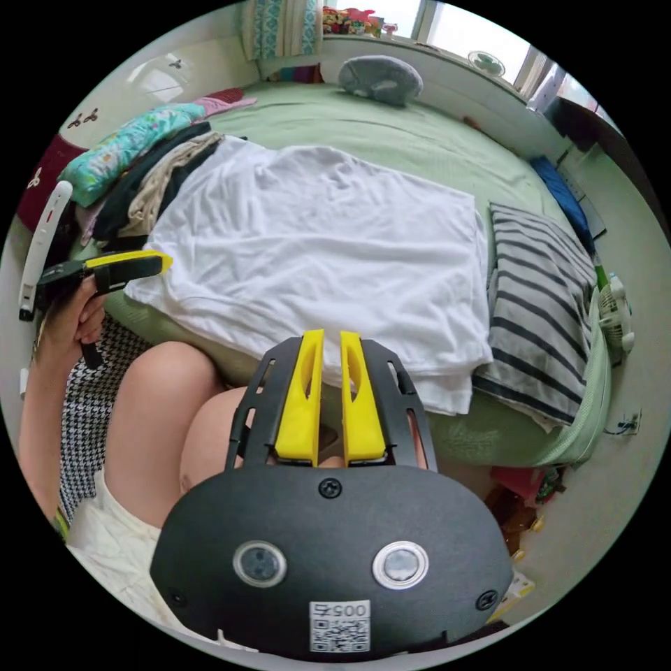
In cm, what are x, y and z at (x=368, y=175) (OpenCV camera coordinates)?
(6.0, -32.6, 30.9)

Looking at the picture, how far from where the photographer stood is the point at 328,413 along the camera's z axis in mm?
233

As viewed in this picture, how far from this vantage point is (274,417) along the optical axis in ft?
0.22

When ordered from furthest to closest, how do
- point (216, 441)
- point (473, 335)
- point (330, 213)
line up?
point (330, 213) > point (473, 335) > point (216, 441)

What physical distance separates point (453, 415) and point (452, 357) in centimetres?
7.5

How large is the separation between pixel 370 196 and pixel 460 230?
0.17m

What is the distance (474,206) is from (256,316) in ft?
1.51

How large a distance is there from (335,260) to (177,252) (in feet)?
0.95

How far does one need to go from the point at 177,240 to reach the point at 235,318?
0.733ft

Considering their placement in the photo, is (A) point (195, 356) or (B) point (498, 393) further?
(A) point (195, 356)

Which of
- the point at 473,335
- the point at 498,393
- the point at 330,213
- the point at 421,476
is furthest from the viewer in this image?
the point at 330,213

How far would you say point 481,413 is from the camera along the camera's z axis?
219 mm

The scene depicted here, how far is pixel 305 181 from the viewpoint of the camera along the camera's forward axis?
296 mm

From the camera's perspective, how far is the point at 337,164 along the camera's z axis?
1.028 ft

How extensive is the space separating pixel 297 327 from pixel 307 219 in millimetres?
181

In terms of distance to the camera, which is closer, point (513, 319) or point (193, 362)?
point (513, 319)

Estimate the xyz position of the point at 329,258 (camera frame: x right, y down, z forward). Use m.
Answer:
(-0.012, -0.112, 0.260)

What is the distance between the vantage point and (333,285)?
0.816 feet

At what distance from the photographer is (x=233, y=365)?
0.796ft

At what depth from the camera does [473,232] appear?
26.6cm

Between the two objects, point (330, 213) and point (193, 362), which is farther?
point (330, 213)

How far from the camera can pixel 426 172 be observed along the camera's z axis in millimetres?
317

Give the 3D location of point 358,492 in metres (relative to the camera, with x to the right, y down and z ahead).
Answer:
(0.006, 0.041, 0.043)
